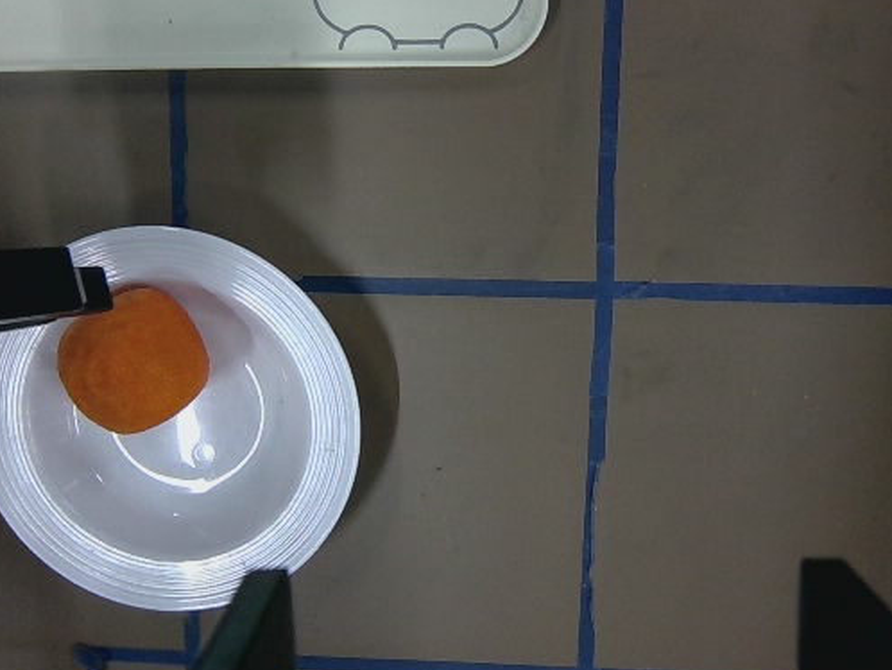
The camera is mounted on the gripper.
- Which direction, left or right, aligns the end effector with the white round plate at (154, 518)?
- left
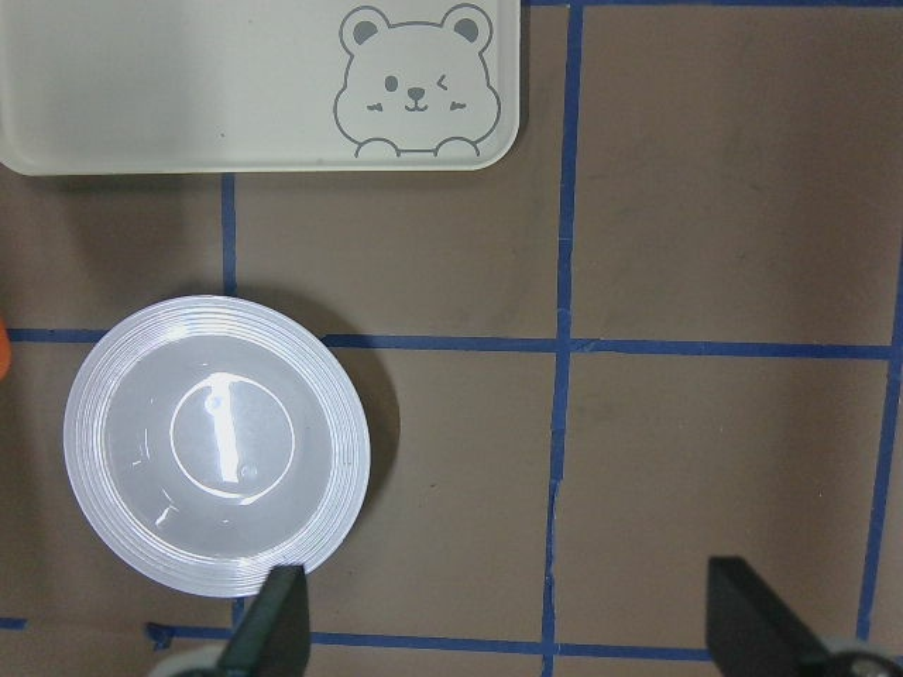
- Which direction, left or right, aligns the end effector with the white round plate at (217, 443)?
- left
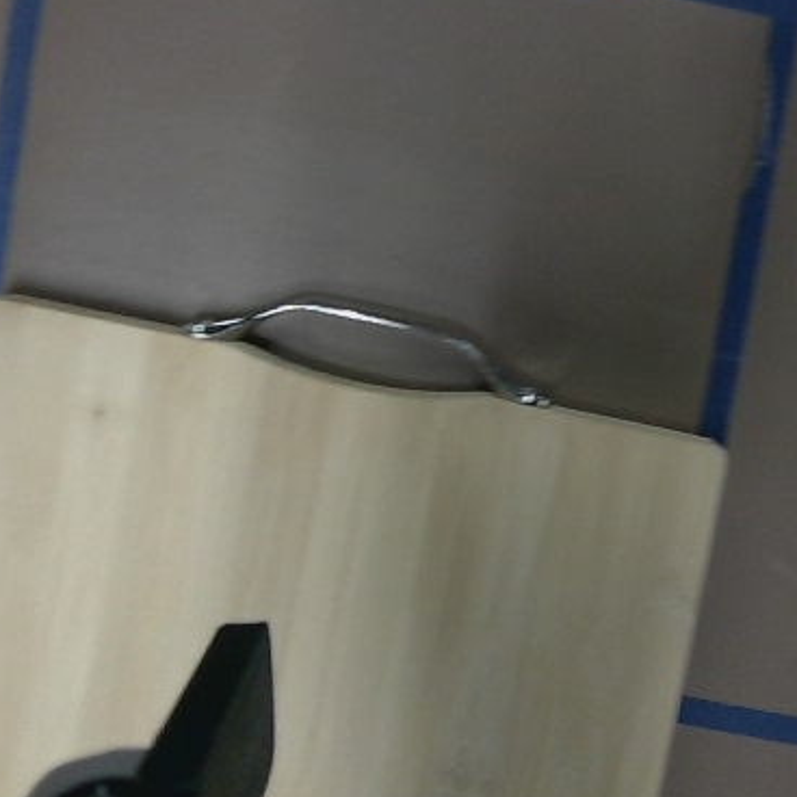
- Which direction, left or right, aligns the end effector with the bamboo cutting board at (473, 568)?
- left
